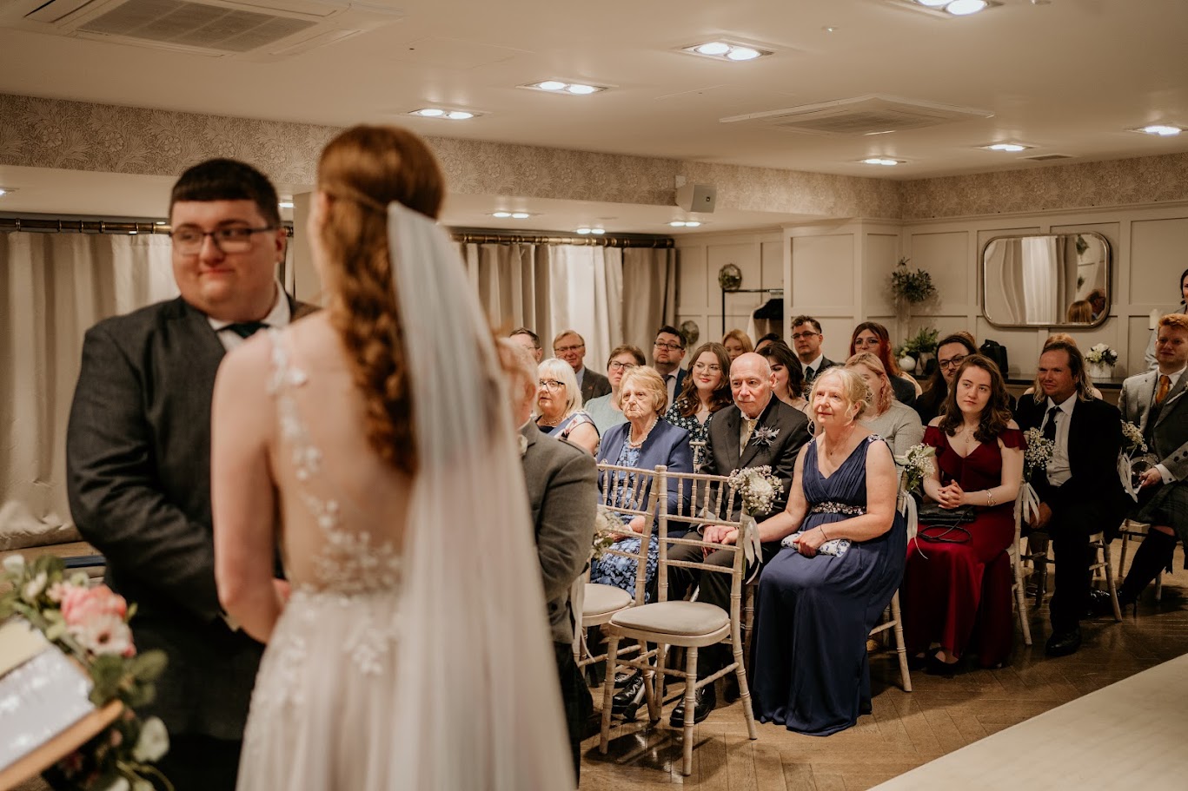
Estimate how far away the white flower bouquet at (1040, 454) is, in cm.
509.0
